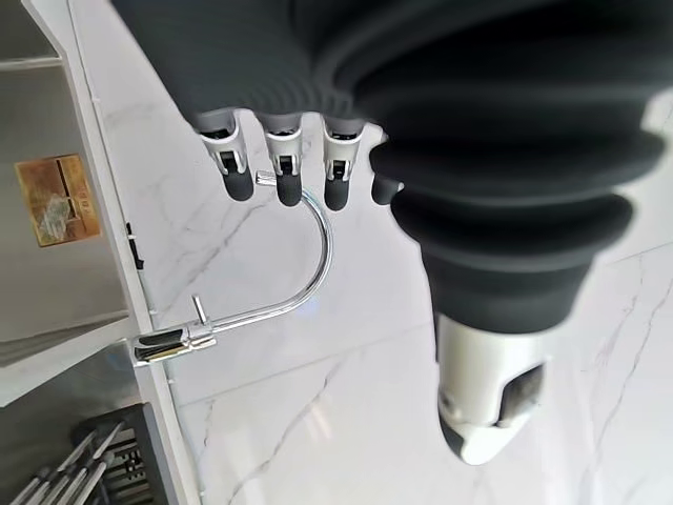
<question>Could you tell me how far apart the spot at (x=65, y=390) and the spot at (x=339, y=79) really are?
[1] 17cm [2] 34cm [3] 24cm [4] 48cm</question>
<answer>4</answer>
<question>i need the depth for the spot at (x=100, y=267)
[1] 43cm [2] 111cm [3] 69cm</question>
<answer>1</answer>
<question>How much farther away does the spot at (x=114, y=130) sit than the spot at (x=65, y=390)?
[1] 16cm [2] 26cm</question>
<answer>1</answer>
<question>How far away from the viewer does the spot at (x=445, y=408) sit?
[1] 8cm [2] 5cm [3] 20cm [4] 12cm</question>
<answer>1</answer>
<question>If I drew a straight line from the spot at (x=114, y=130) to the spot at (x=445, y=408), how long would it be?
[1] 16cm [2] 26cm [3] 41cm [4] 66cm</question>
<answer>4</answer>
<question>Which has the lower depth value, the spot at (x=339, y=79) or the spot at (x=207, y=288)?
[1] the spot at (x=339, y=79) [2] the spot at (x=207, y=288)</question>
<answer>1</answer>
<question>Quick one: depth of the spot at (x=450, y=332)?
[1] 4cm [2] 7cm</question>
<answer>2</answer>
